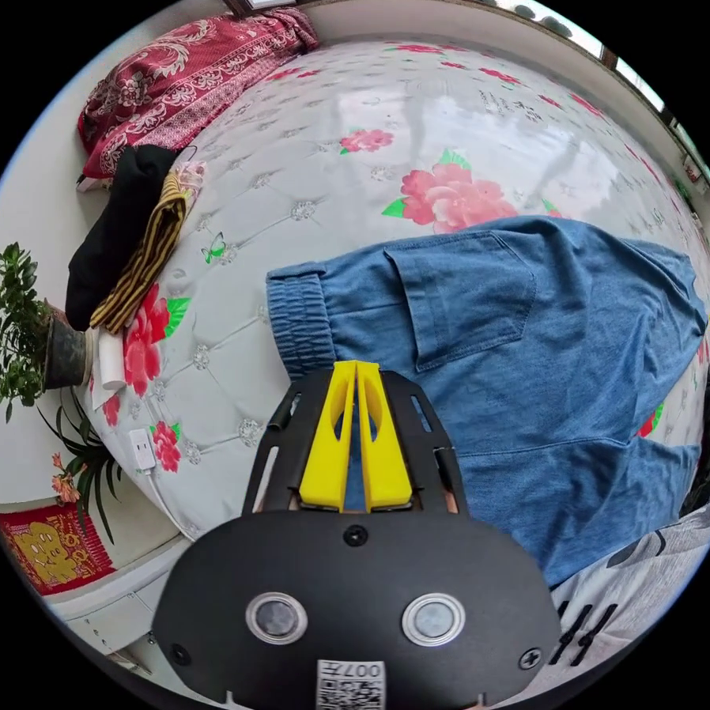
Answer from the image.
[request] Is it the case that the point at x=485, y=188 is closer to the camera than the blue pants at x=532, y=349? Answer yes or no.
[reply] no
[request] How far back from the lens is the point at x=290, y=193? Answer in inches.
[reply] 9.0
[request] Checking: how far is the point at x=258, y=274 from my camera right now? Answer in inches.
[reply] 8.7
[request] Work out how far the point at x=525, y=409 is from the blue pants at x=532, y=349. Answer in inches.
[reply] 2.1
[request] ok so the point at x=453, y=209 and the point at x=525, y=409, which one is further away from the camera in this shot
[reply] point at x=453, y=209
